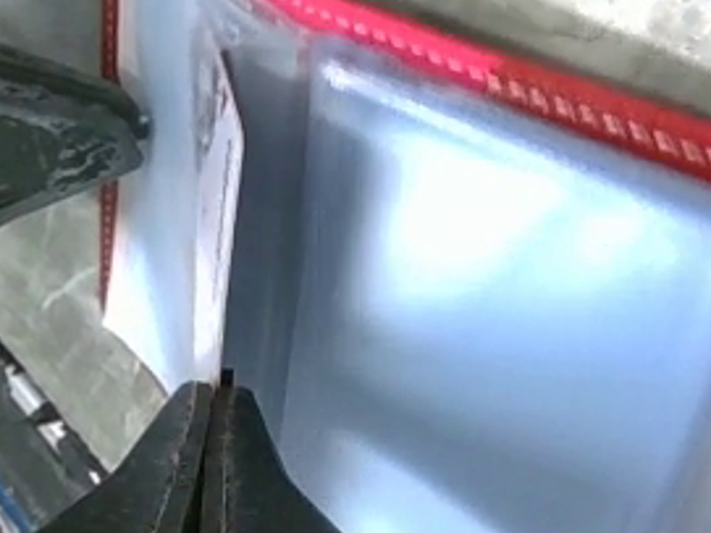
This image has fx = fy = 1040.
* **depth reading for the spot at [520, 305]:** 14 cm
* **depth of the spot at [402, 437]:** 17 cm
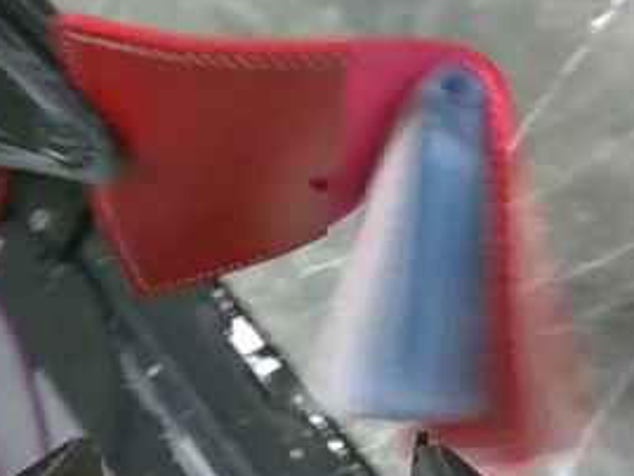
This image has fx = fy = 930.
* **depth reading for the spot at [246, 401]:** 39 cm
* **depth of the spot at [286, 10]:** 38 cm
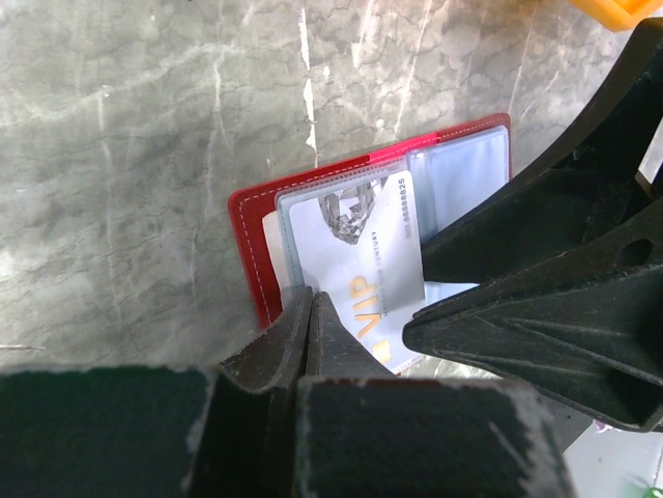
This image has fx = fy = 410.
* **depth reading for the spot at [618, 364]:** 12 cm
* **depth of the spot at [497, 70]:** 20 cm
